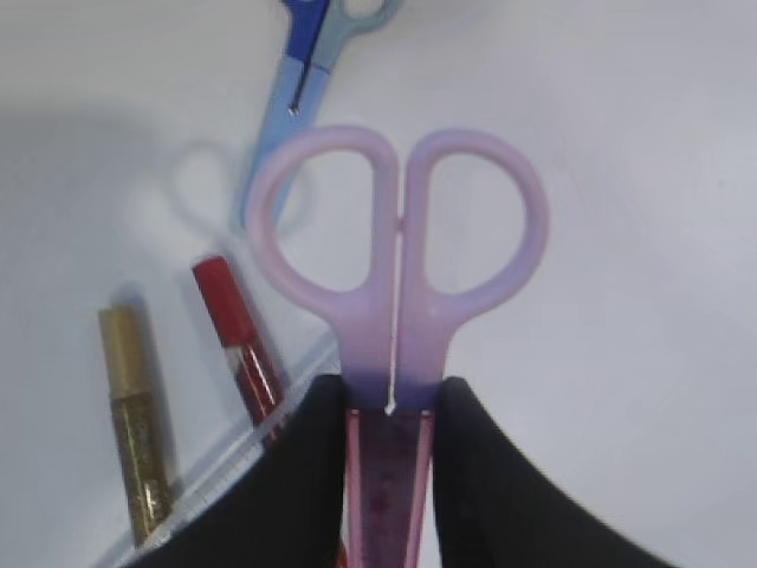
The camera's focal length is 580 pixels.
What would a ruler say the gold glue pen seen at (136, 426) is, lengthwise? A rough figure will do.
The longest side of the gold glue pen seen at (136, 426) is approximately 82mm.
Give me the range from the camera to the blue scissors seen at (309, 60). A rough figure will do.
The distance from the camera to the blue scissors seen at (309, 60) is 234mm.
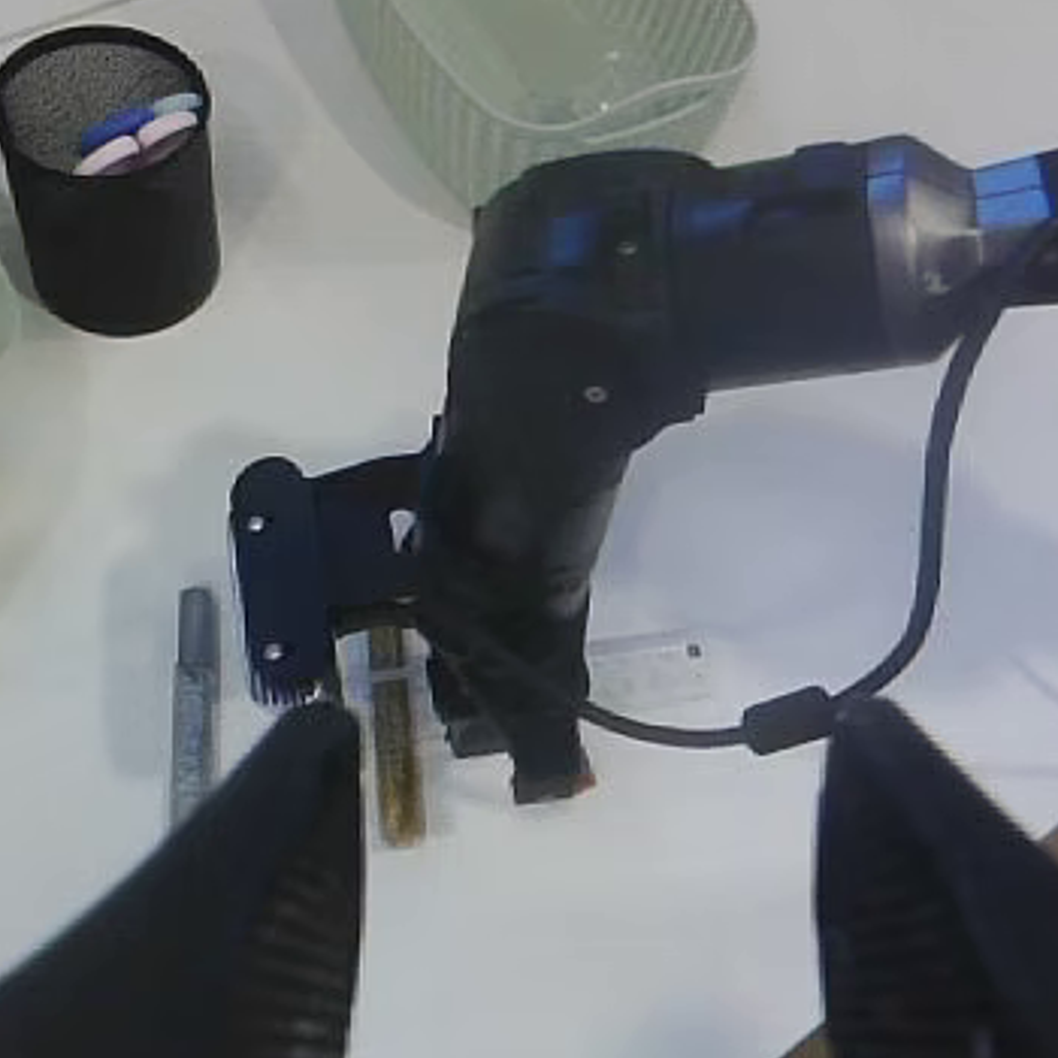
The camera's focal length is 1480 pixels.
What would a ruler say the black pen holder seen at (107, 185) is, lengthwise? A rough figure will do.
The longest side of the black pen holder seen at (107, 185) is approximately 128mm.
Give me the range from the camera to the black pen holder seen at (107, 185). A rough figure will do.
The distance from the camera to the black pen holder seen at (107, 185) is 562mm.
